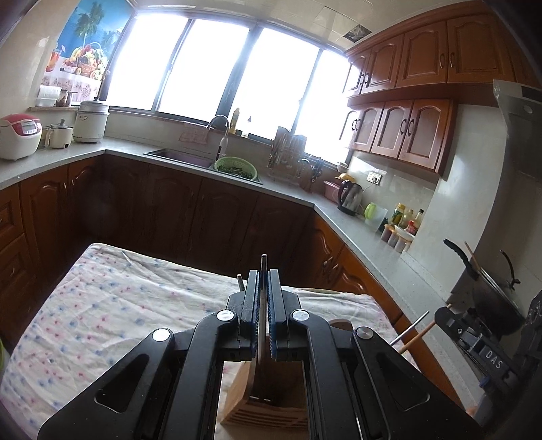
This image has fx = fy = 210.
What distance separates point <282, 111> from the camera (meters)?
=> Roughly 1.75 metres from the viewpoint.
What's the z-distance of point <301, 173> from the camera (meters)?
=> Approximately 1.61 metres.
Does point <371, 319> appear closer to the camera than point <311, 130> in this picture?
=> yes
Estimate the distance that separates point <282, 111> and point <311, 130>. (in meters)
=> Close to 0.33 metres.
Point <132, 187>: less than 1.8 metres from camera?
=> yes
